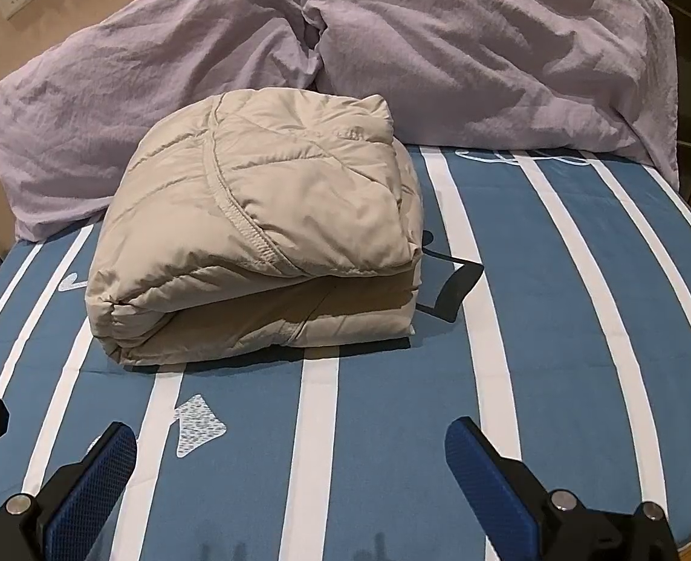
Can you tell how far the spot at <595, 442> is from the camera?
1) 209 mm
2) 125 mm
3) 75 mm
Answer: 1
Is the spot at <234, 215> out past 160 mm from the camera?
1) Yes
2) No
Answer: 1
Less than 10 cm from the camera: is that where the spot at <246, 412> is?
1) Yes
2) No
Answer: 2
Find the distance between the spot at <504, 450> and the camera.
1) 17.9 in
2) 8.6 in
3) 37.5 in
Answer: 2
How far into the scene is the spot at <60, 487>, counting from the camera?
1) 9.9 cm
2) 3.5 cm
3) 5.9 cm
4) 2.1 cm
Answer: 3
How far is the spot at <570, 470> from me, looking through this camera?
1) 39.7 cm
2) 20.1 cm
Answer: 2
